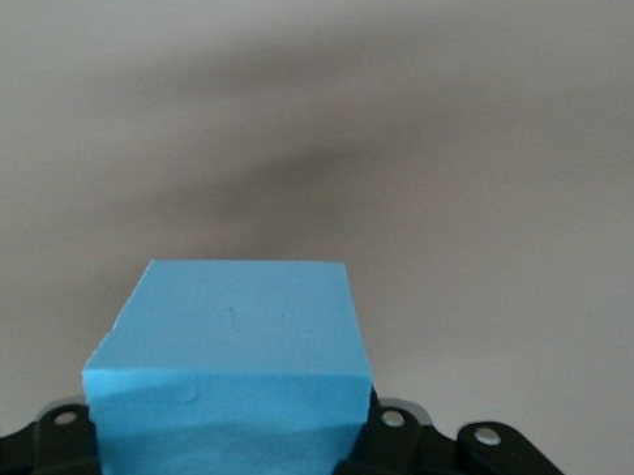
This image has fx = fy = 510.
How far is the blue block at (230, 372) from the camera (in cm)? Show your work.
Physical size ≈ 6.1 cm
Edge pixels: (84, 372), (369, 372)
Size in the image = 369 - 84 = 285 px
Depth = focal length · physical size / size in the image = 510 · 6.1 / 285 = 10.9 cm
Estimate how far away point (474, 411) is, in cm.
42.9
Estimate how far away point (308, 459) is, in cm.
11.6
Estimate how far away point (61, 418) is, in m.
0.112
